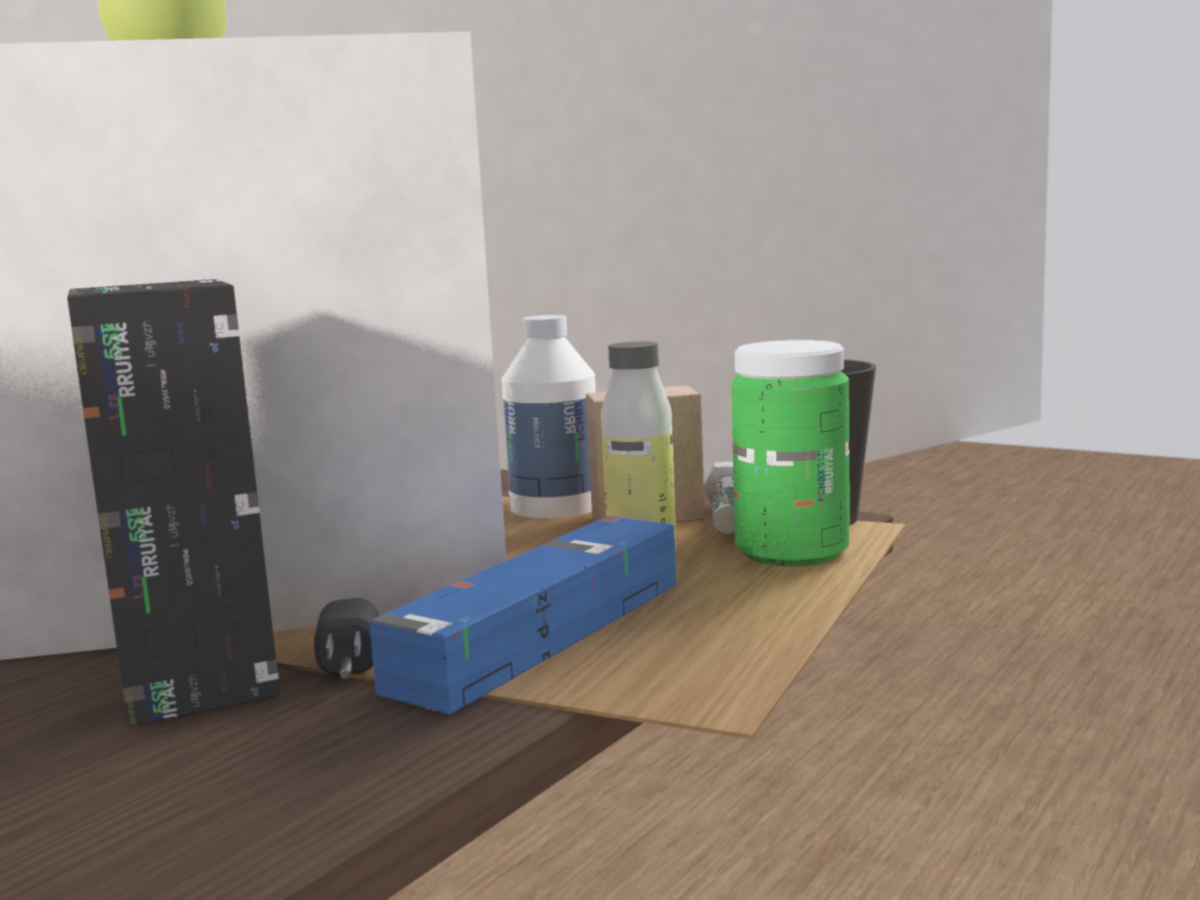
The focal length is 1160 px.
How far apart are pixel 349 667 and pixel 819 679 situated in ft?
7.527

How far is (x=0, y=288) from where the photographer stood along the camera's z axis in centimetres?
56.5

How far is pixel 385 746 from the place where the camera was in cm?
48.4

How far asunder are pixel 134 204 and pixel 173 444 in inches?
5.70

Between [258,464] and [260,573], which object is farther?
[258,464]

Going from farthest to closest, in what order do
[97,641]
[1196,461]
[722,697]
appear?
[1196,461] → [97,641] → [722,697]

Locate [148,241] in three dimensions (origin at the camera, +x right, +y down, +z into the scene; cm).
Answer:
(-22.2, -10.3, 57.3)

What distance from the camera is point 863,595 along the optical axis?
128.11 inches

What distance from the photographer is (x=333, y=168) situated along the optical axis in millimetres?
581

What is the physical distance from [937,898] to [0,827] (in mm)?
1702

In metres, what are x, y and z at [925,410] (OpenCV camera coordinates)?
(1.409, -0.171, 5.036)

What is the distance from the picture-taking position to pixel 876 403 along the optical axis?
15.900ft

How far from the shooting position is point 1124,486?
427.2cm

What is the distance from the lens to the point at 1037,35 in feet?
16.820

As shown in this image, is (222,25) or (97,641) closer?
(97,641)

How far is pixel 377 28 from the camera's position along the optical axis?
3369mm

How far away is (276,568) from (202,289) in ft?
0.590
